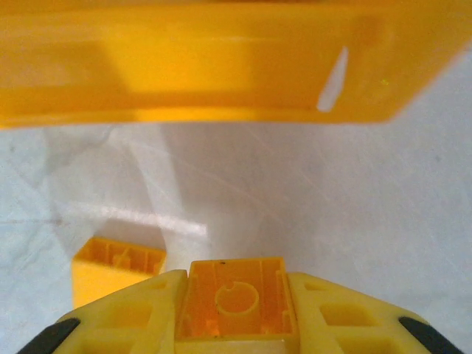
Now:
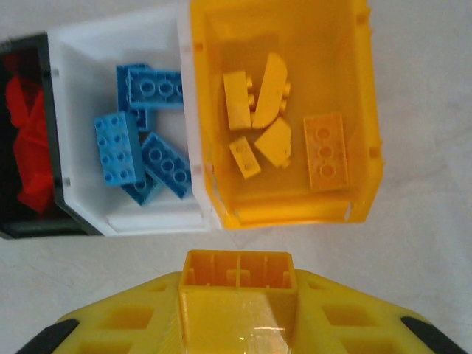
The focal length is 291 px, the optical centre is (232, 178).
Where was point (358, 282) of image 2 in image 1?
[320, 267]
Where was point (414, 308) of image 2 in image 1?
[429, 317]
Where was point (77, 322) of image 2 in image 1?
on the gripper
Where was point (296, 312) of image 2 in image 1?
on the gripper
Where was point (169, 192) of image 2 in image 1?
out of view
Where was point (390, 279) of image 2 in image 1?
[395, 263]
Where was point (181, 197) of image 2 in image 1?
out of view
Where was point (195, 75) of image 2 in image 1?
out of view
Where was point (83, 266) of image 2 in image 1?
out of view
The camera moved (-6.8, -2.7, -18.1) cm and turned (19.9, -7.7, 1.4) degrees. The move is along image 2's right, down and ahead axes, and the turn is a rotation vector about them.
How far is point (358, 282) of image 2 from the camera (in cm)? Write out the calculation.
In image 1: (320, 267)
Lens distortion: small
Corrected for the turn = (320, 267) rotated by (-19.9, 7.7, -1.4) degrees = (393, 403)
Parallax in y = 403 - 282 = 121 px
Pixels from centre = 403 - 178 = 225 px
Depth = (focal length · move down - pixels from centre · move ahead) / parallax = (291 · (-2.7) - 225 · (-18.1)) / 121 = (-785.7 - (-4072.5)) / 121 = 3286.8 / 121 = 27.2 cm
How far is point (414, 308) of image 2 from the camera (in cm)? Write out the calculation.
In image 1: (429, 317)
Lens distortion: small
Corrected for the turn = (429, 317) rotated by (-19.9, 7.7, -1.4) degrees = (576, 500)
Parallax in y = 500 - 308 = 192 px
Pixels from centre = 500 - 178 = 322 px
Depth = (focal length · move down - pixels from centre · move ahead) / parallax = (291 · (-2.7) - 322 · (-18.1)) / 192 = (-785.7 - (-5828.2)) / 192 = 5042.5 / 192 = 26.3 cm
